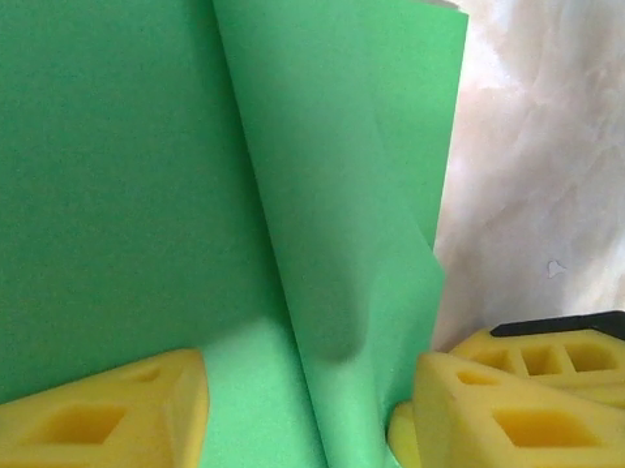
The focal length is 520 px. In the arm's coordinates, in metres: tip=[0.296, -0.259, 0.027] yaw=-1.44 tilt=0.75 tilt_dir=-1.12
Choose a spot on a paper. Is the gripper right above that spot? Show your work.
Paper: pixel (325, 200)
Where the gripper would land: (265, 347)
Offset right in the picture: about 0.012 m
Offset up in the picture: about 0.030 m
Picture right, in the arm's axes = (cos(yaw), sin(yaw)) = (cos(-1.44), sin(-1.44)) = (0.130, -0.991)
Picture up, in the arm's axes = (-sin(yaw), cos(yaw)) = (0.991, 0.130)
Move = offset right * picture right + offset up * picture up = 0.012 * (0.130, -0.991) + 0.030 * (0.991, 0.130) = (0.031, -0.008) m
Goal = tip + move = (0.296, -0.259) + (0.031, -0.008) = (0.327, -0.267) m
Distance to move = sqrt(0.031^2 + (-0.008)^2) = 0.032 m
Lined up (within 0.02 m)? 0.032 >= 0.02, so no
